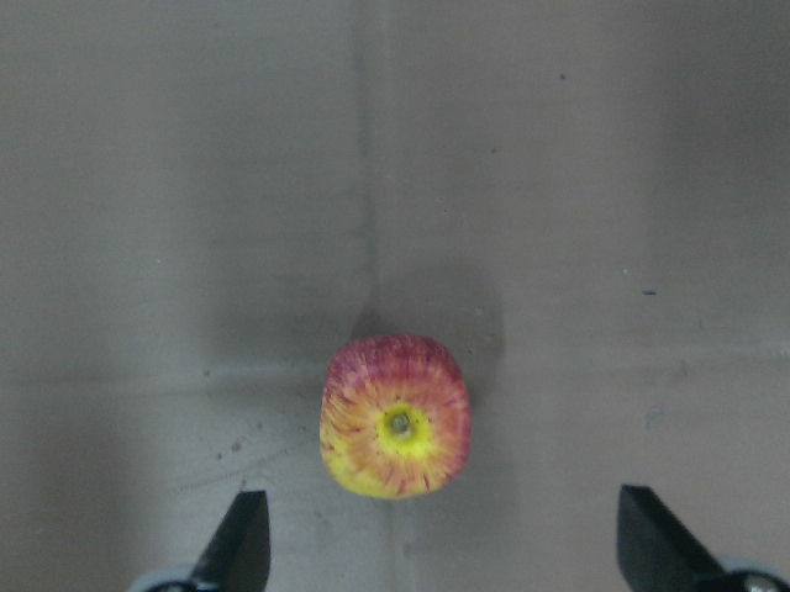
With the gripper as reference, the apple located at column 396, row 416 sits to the left.
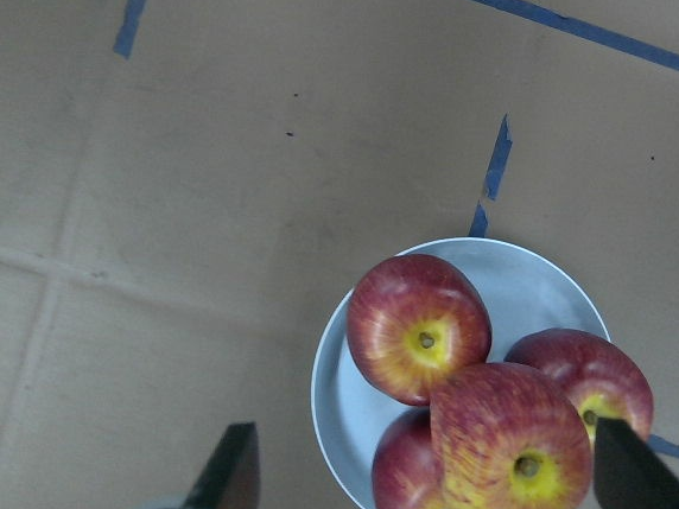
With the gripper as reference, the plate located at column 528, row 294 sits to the right.
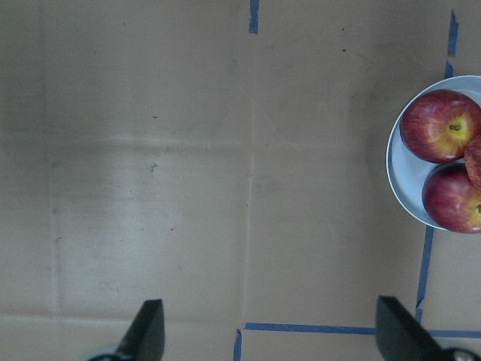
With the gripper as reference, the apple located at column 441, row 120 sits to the right.
